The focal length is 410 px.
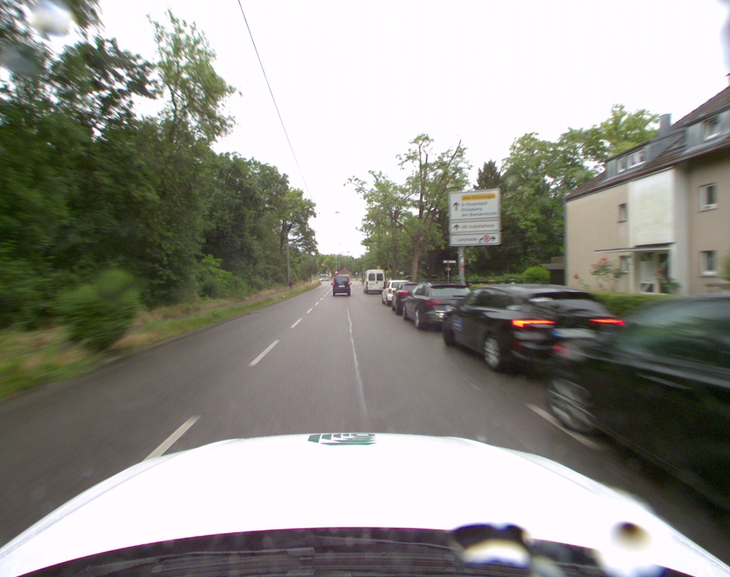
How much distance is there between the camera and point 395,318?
15.7 meters

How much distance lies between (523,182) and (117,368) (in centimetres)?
3651

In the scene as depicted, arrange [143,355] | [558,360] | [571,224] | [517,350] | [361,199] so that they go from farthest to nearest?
[361,199] > [571,224] > [143,355] > [517,350] > [558,360]

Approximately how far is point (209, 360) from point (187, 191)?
19.6 meters

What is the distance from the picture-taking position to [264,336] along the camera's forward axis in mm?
10962

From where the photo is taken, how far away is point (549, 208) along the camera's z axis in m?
37.5

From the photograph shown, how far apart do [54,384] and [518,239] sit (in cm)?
3646

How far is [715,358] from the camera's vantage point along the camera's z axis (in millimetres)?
2675

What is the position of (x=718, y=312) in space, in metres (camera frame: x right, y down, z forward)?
(2.27, 0.15, 2.83)

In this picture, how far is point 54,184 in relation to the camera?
15.0 metres

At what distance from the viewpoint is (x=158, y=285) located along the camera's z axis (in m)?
23.5

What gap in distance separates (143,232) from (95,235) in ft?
14.9

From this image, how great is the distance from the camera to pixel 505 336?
254 inches

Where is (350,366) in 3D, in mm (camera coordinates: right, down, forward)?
(-280, 1332, 7143)

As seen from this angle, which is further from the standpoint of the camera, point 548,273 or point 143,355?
point 548,273

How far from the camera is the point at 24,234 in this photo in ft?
45.4

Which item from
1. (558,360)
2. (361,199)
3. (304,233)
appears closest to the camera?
(558,360)

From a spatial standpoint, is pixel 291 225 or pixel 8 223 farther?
pixel 291 225

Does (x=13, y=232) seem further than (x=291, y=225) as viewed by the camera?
No

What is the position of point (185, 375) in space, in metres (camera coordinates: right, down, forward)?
(-2.97, 1.41, 6.59)

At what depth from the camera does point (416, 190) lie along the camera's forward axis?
2935 cm

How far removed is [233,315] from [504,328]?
14528mm

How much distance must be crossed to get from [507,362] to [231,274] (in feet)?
125
